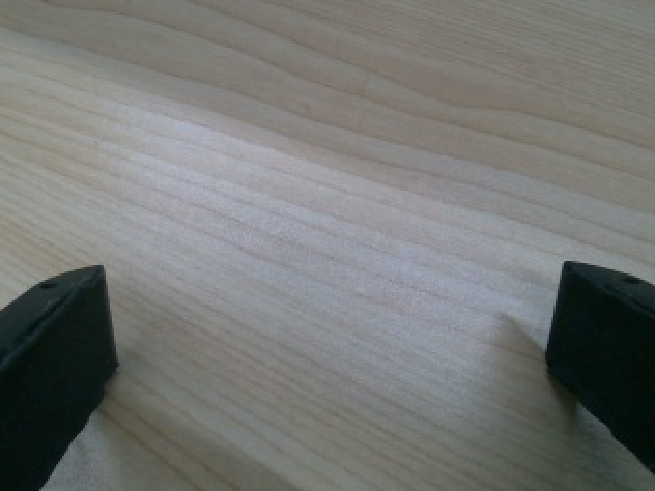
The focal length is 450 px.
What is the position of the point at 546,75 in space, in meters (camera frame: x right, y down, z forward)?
(0.069, -0.054, 0.148)

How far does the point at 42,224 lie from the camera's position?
11.3cm

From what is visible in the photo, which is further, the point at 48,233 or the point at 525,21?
the point at 525,21

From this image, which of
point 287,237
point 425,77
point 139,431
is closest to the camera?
point 139,431

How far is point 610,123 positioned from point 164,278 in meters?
0.136

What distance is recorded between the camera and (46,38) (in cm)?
14.2

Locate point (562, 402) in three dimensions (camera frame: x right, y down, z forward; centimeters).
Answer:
(5.2, 3.5, 10.3)

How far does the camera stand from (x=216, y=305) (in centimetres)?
10.7

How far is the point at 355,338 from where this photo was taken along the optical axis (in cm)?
10.6

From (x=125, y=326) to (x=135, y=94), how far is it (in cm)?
7.4

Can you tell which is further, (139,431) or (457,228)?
(457,228)

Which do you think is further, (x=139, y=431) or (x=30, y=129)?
(x=30, y=129)

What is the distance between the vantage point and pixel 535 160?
13.2 centimetres

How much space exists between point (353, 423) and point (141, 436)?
0.150ft

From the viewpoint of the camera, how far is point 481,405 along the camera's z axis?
0.102 meters

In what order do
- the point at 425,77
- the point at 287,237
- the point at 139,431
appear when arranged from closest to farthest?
the point at 139,431
the point at 287,237
the point at 425,77

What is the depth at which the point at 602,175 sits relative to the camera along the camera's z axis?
132 mm

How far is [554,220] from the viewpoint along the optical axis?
12.4cm

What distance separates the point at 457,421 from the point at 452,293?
3.0 centimetres

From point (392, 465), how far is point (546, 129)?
104 millimetres

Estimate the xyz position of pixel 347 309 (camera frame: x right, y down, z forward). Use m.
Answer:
(0.004, 0.015, 0.109)

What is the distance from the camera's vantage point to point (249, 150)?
128 millimetres
